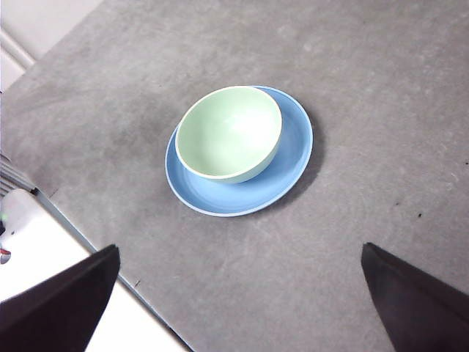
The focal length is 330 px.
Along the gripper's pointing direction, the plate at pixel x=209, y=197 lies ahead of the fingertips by 29 cm.
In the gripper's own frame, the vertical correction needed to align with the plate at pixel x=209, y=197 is 11 cm down.
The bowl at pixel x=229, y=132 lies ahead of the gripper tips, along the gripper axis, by 35 cm.
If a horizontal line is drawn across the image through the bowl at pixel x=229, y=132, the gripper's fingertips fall below it.
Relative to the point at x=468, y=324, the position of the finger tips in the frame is higher.
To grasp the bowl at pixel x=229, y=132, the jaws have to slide left.
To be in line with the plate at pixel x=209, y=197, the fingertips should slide 4 cm to the left.
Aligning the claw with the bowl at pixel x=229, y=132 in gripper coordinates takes 2 cm to the left and 4 cm down.
